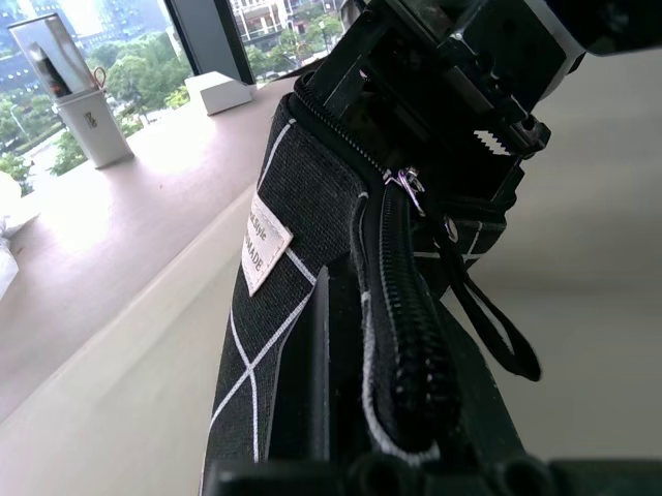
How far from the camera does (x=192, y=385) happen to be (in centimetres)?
20.9

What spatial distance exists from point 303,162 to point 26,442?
0.212 meters

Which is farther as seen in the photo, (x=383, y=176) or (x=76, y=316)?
(x=76, y=316)

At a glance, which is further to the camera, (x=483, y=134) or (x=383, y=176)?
(x=483, y=134)

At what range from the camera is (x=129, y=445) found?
189 mm

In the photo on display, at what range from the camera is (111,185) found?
49.5 centimetres

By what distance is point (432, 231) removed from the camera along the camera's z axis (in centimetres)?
9.8

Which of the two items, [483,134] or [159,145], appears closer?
[483,134]

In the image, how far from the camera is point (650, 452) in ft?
0.452

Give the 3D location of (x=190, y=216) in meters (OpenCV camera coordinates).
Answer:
(-0.126, -0.031, 0.369)

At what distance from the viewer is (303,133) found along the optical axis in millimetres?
114

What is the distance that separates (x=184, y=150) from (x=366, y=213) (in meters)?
0.507

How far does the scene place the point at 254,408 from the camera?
122 millimetres

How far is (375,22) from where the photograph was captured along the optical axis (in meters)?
0.119

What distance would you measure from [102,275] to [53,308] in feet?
0.134

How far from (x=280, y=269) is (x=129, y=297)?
0.210 metres

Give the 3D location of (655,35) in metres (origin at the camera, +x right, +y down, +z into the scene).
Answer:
(0.087, -0.058, 0.108)

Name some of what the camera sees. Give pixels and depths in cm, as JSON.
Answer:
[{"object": "white label", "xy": [266, 243], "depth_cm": 13.0}]
